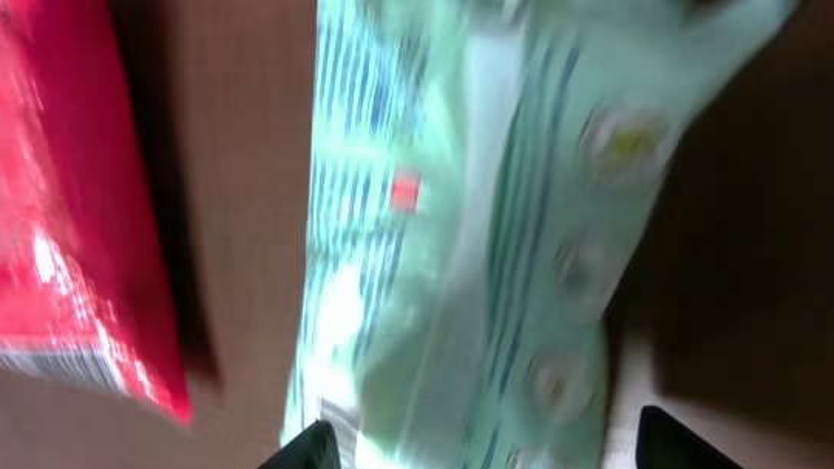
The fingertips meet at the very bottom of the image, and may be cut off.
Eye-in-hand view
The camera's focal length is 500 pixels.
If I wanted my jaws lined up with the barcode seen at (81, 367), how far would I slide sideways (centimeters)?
10.9cm left.
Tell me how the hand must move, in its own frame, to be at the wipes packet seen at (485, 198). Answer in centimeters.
0.2cm right, 4.6cm up and 1.6cm forward.
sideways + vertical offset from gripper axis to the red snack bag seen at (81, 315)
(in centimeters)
10.4cm left and 0.7cm up.
